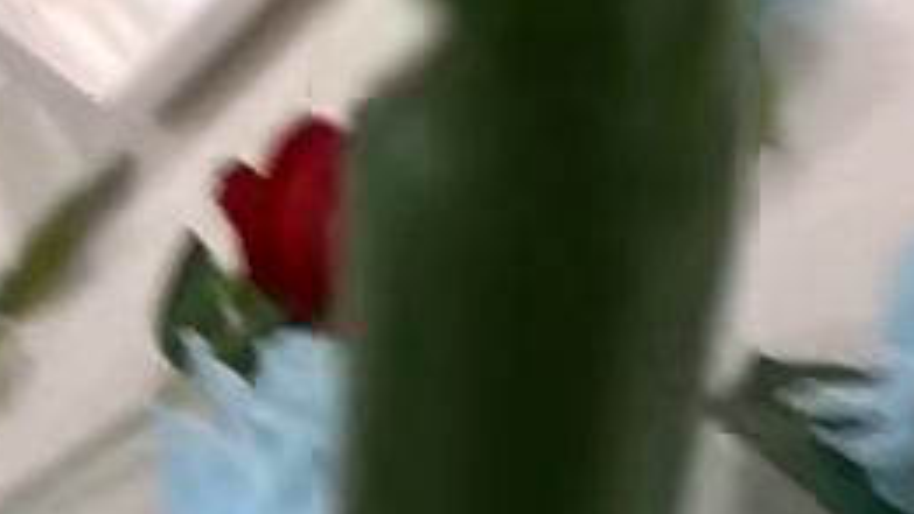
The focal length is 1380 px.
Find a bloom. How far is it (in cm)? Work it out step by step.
Location: (288, 225)
Edge pixels: (273, 300), (284, 133)
Size in pixels = sqrt((284 - 273)^2 + (300 - 133)^2) = 167 px
True size: about 6.1 cm
Distance from the camera = focal length * true size / size in pixels = 1380 * 6.1 / 167 = 50.4 cm
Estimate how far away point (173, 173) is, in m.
0.679
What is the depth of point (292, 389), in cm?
36.3
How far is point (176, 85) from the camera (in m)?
0.699
